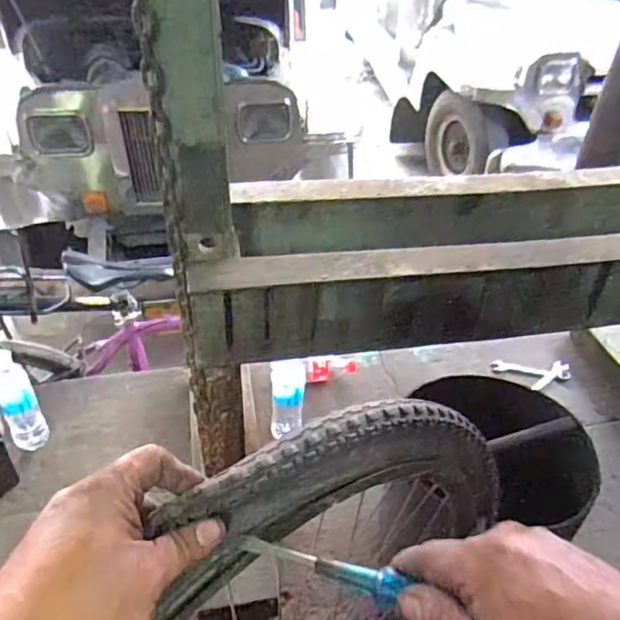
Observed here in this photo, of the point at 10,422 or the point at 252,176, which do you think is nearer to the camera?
the point at 10,422

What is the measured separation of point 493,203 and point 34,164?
184.2cm

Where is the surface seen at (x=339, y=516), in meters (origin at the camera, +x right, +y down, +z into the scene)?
(0.052, 0.364, 1.019)

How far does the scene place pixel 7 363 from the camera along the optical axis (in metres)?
1.090

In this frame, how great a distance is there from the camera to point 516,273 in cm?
84.6

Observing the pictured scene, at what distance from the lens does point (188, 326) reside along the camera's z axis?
75.0cm

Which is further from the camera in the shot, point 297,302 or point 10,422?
point 10,422

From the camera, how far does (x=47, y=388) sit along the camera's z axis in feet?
4.566

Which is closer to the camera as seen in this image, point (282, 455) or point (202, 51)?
point (282, 455)

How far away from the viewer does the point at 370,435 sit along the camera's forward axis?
1.438ft

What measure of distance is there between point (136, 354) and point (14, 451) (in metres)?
0.488

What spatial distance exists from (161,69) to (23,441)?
2.794ft

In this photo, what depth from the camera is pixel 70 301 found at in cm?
146.4

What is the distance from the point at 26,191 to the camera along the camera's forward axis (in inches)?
91.41

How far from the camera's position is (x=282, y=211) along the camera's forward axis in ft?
2.958

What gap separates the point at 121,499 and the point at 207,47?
18.07 inches

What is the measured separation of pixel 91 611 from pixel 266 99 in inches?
90.44

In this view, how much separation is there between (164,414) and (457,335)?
0.702 meters

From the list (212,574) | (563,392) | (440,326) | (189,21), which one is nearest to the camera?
(212,574)

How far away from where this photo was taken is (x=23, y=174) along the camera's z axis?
7.450ft

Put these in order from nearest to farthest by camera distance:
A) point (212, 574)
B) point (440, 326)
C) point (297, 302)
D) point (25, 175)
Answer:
point (212, 574) → point (297, 302) → point (440, 326) → point (25, 175)

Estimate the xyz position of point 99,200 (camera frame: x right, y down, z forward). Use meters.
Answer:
(-0.825, -0.426, 2.414)

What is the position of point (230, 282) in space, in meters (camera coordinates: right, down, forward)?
(-0.094, -0.032, 0.718)
